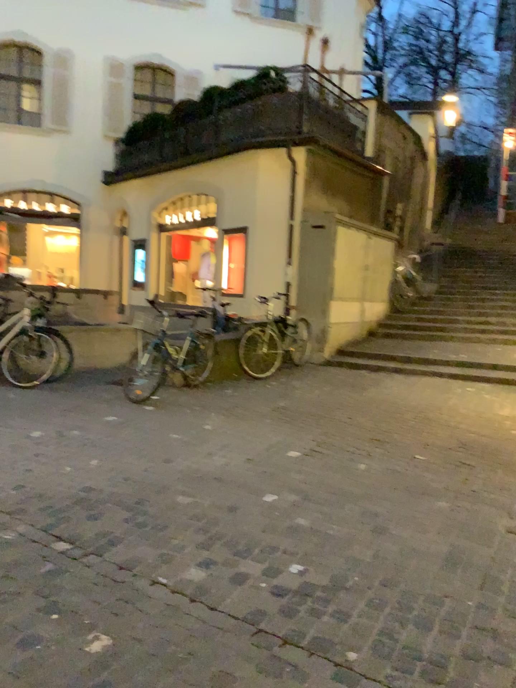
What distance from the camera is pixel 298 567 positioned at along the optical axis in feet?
8.80

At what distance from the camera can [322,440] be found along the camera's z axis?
4.62 metres

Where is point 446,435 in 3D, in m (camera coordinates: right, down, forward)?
(1.60, 0.84, 4.82)

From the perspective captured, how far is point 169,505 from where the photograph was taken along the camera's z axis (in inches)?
131

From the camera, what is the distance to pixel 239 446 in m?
4.43

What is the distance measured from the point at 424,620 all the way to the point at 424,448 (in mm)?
2266

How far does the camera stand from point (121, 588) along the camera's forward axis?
2.45 m

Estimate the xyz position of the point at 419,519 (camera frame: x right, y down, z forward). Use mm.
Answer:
(923, 1037, 3236)

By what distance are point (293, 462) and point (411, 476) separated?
2.71 ft

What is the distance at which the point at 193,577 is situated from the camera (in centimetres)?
256

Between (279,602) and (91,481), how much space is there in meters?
1.70

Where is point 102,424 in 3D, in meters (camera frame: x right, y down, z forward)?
(-1.31, 0.75, 4.83)

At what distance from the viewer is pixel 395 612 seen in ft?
7.73

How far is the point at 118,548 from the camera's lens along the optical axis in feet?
9.19

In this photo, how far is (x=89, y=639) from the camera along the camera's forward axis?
2098 millimetres

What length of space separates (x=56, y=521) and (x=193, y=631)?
122 cm
